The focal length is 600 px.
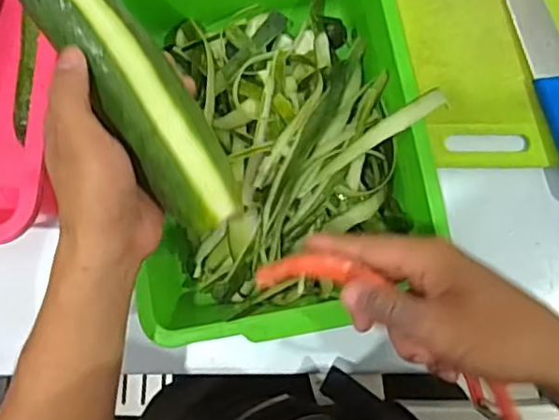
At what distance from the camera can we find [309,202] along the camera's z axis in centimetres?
48.4

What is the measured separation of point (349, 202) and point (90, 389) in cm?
24.4

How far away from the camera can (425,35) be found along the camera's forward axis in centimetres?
55.8

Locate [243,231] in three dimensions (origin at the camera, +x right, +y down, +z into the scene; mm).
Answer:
(-29, 16, 496)

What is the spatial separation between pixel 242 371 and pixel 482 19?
0.395 m

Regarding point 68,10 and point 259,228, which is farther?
point 259,228

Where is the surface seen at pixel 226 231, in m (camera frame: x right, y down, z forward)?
(-0.045, 0.017, 0.504)

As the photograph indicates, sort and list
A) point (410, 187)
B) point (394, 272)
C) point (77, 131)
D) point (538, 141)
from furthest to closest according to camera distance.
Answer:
point (538, 141) > point (410, 187) > point (394, 272) > point (77, 131)

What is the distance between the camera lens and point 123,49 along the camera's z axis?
34.1 cm

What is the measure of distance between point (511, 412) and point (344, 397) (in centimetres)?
17.3

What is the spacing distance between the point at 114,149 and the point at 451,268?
20.2cm

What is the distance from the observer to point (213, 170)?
0.371 m

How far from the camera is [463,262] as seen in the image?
1.130 ft

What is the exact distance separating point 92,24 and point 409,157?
25.7 cm

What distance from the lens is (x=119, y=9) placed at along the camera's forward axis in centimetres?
34.2

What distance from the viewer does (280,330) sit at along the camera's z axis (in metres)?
0.448

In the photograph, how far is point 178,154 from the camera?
0.357 meters

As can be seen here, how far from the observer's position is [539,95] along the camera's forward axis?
1.807 ft

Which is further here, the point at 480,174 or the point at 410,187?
the point at 480,174

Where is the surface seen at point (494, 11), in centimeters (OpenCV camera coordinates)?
(20.7, -19.0, 55.9)

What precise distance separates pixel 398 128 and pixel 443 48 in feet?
0.476

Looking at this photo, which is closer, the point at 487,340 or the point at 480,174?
the point at 487,340

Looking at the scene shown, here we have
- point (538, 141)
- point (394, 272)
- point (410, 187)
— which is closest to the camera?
point (394, 272)
